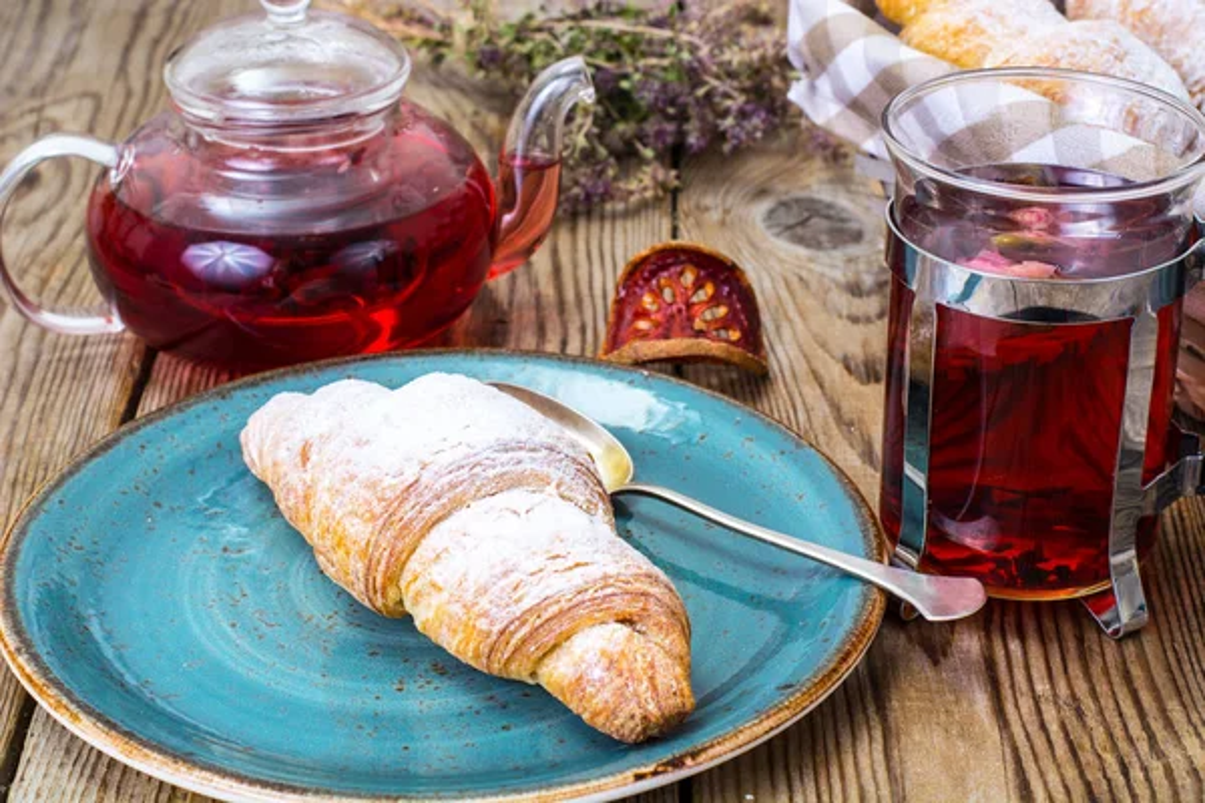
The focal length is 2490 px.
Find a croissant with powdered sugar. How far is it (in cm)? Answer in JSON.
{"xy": [478, 539], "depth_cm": 60.0}
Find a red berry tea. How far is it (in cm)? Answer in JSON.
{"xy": [1029, 386], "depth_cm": 60.3}
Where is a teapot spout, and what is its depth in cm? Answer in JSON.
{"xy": [535, 161], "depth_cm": 78.9}
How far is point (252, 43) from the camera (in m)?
0.746
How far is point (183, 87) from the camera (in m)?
0.730
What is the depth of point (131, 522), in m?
0.662
